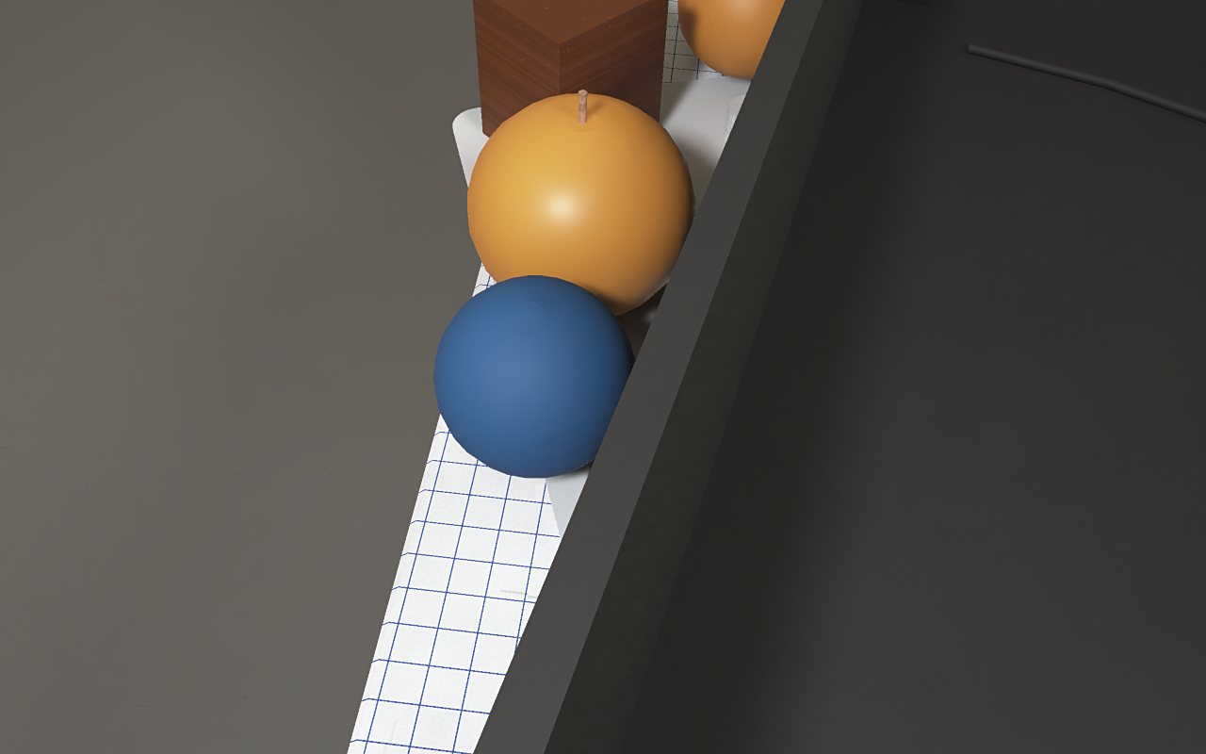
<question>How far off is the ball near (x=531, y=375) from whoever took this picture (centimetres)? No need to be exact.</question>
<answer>about 28 centimeters</answer>
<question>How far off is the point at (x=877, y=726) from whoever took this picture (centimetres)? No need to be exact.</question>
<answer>about 27 centimeters</answer>
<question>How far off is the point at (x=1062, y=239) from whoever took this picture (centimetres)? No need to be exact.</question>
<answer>about 39 centimeters</answer>
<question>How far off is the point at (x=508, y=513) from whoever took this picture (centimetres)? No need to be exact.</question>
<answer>about 31 centimeters</answer>
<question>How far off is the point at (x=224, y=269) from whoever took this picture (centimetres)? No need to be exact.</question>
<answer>about 153 centimeters</answer>
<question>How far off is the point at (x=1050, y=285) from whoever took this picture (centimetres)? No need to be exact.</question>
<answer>about 37 centimeters</answer>
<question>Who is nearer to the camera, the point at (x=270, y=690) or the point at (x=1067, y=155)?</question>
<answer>the point at (x=1067, y=155)</answer>
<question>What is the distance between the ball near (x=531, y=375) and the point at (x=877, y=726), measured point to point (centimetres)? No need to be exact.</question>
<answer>about 12 centimeters</answer>
